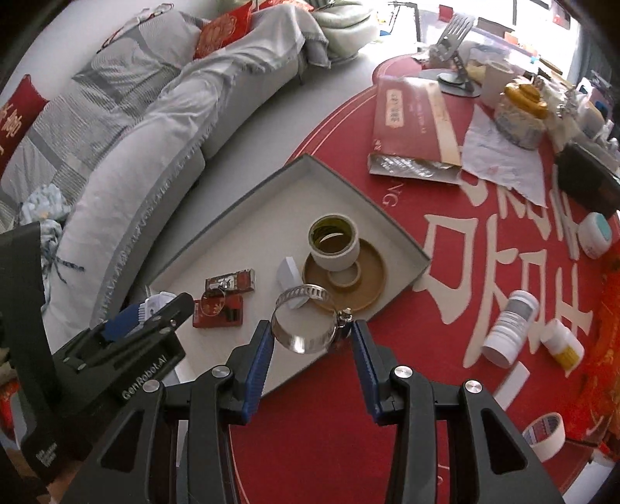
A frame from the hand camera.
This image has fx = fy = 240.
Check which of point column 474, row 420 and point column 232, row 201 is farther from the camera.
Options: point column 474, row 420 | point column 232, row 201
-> point column 232, row 201
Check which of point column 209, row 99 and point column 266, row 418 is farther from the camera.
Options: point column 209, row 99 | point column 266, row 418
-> point column 209, row 99
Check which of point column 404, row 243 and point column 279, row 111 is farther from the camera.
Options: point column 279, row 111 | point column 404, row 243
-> point column 279, row 111
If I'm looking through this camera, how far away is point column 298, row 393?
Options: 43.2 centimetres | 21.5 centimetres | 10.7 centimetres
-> 21.5 centimetres
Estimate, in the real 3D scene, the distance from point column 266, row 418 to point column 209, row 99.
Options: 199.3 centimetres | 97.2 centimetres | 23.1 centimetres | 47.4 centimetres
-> 97.2 centimetres
